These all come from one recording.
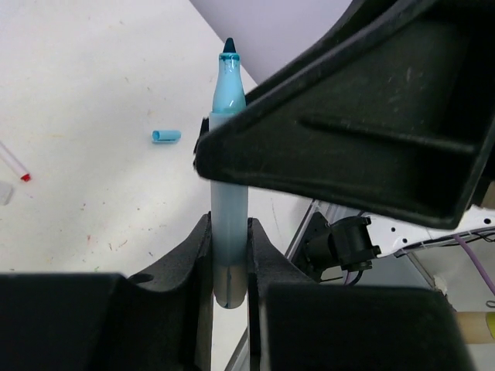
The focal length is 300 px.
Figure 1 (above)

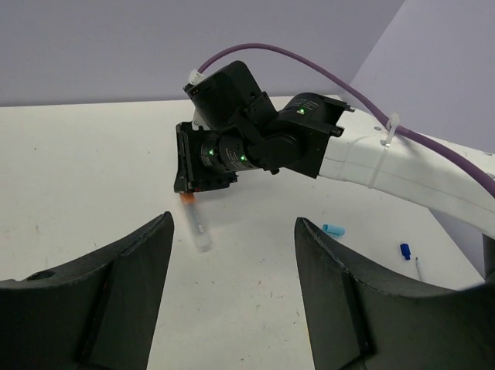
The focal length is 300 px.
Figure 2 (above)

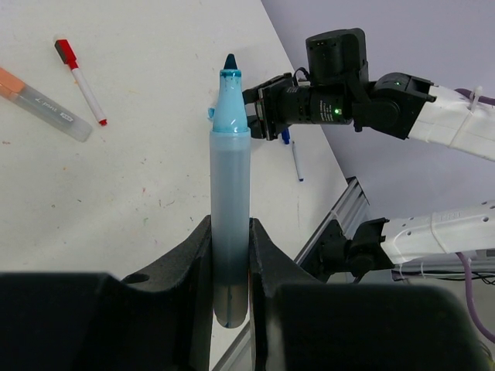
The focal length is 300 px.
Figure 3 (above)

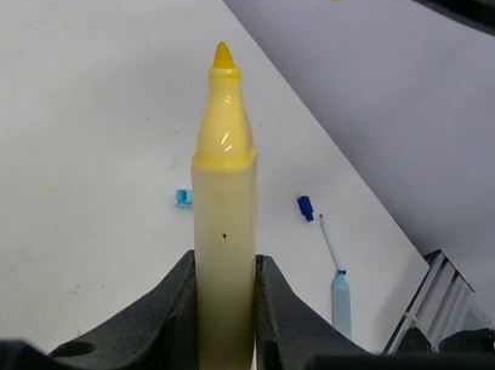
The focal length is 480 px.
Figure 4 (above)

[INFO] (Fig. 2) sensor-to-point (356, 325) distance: 69 millimetres
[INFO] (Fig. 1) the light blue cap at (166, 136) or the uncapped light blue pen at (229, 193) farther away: the light blue cap
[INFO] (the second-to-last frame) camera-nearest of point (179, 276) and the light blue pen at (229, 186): point (179, 276)
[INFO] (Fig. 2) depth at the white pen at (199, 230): 521 millimetres
